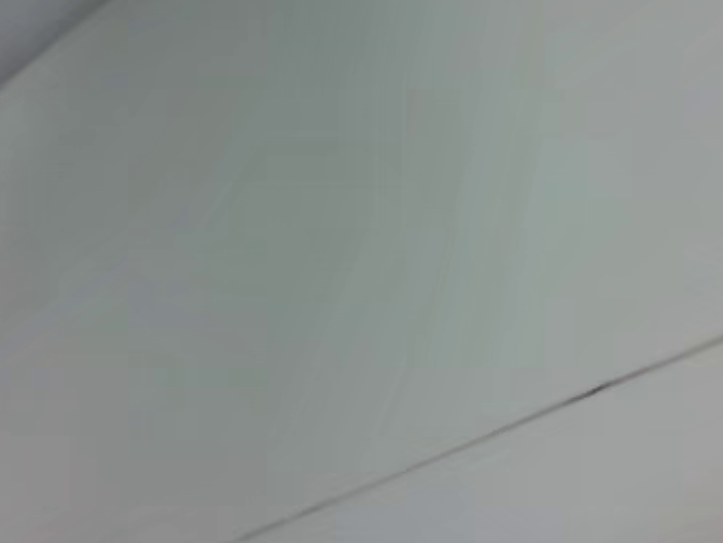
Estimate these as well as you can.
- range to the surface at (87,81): 38 in
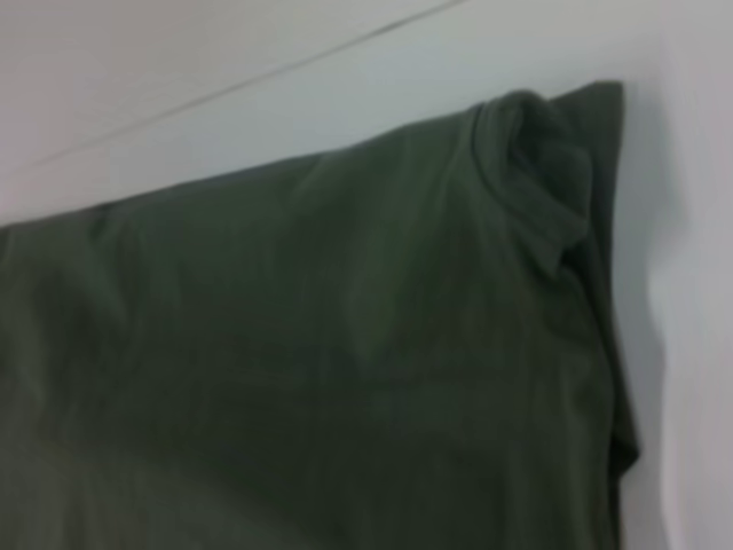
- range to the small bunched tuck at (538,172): 10 in
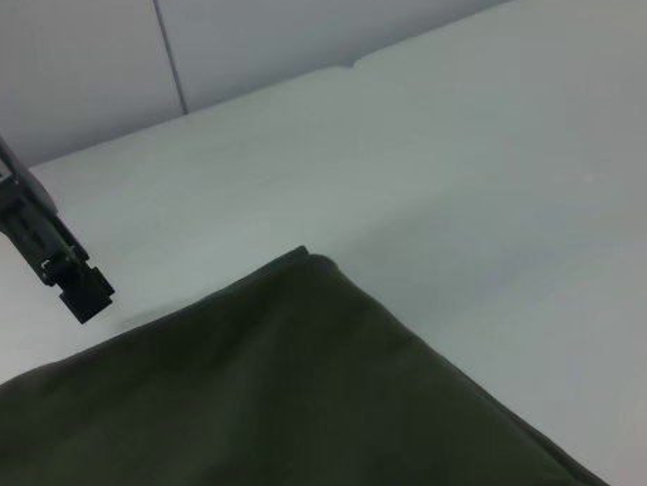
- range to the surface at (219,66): 31 in
